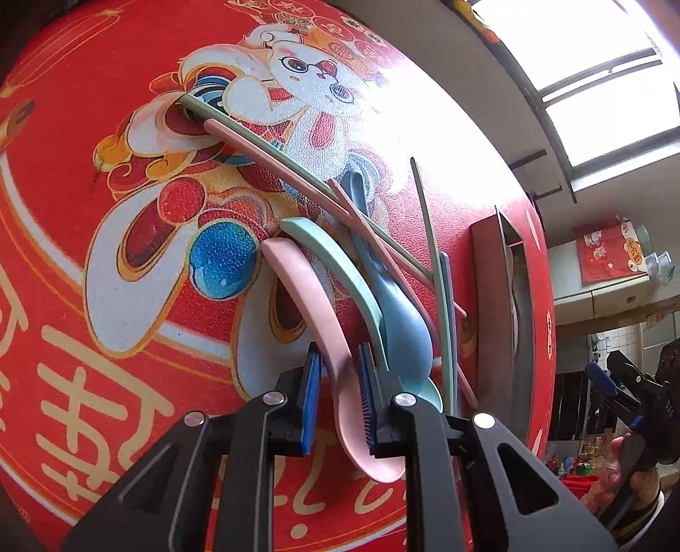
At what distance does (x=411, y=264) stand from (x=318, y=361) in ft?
0.306

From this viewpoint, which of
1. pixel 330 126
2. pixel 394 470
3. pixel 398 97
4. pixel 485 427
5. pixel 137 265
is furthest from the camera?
pixel 398 97

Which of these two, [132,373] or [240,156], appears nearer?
[132,373]

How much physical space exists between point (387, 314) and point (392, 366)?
2.9 centimetres

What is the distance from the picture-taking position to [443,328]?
16.7 centimetres

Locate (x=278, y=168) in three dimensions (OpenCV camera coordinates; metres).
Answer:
(-0.032, -0.063, 0.132)

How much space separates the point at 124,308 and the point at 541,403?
2.021 ft

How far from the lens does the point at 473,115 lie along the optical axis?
0.983 metres

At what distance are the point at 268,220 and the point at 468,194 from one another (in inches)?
10.75

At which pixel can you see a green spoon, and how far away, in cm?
(336,263), 12.6 cm

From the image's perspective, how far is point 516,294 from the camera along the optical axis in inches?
10.76

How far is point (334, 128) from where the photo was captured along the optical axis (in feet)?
0.584

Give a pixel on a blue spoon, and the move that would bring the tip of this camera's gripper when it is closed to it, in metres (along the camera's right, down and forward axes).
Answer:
(400,314), offset (0.035, -0.017, 0.012)

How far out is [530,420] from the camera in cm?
20.7

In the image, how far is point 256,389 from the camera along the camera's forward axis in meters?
0.110

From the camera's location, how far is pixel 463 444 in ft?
0.207

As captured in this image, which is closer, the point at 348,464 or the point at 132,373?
the point at 132,373

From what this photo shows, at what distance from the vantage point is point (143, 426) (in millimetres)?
76

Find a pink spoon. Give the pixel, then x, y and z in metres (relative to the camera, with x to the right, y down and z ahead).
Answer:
(310,306), at (-0.012, 0.011, 0.117)

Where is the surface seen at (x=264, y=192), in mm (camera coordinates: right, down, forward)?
(-40, -50, 135)
